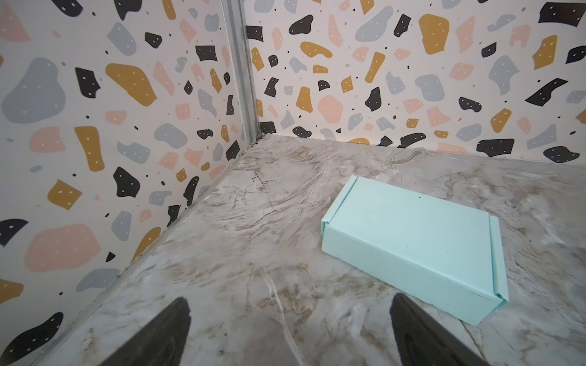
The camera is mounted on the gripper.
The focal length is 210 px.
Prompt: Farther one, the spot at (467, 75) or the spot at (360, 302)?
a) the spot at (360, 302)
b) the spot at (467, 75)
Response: b)

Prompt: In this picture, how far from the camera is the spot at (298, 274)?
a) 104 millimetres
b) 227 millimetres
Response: b)

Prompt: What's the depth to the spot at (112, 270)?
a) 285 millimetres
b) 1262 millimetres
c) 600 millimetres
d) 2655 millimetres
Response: a)

